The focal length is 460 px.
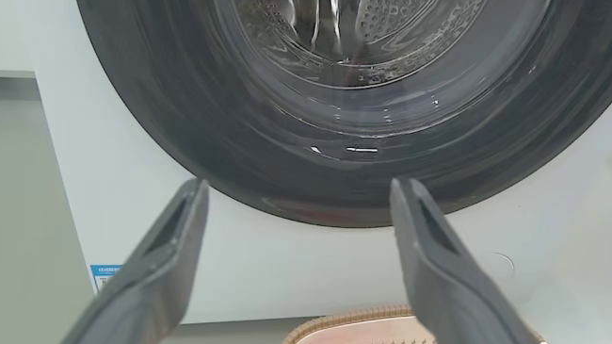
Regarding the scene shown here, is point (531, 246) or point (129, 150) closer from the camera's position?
point (129, 150)

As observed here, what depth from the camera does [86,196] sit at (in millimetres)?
470

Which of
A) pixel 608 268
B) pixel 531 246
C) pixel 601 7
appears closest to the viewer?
pixel 601 7

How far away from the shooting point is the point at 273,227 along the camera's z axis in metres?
0.519

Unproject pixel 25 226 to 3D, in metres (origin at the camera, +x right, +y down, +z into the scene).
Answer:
(-0.468, 0.091, 0.752)

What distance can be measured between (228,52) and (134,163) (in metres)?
0.148

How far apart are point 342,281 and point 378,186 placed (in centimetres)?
18.3

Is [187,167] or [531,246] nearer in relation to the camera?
[187,167]

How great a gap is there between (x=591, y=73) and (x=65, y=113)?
484 mm

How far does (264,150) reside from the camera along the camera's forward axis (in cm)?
43.4

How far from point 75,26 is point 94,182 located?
15.9 cm

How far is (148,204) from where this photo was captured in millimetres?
481

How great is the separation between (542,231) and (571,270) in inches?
11.06

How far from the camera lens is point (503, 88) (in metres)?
0.442

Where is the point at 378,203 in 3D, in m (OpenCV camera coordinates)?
(0.072, 0.031, 0.464)

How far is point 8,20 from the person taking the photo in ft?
3.347

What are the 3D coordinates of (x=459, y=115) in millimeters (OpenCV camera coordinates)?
(150, -55, 453)

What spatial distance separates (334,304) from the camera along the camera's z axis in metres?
0.616

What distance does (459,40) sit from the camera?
0.451 meters

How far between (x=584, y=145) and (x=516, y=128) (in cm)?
11.4

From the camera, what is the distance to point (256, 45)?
419 millimetres

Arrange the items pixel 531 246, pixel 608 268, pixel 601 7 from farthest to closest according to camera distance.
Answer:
pixel 608 268 > pixel 531 246 > pixel 601 7

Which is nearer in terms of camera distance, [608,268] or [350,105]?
[350,105]
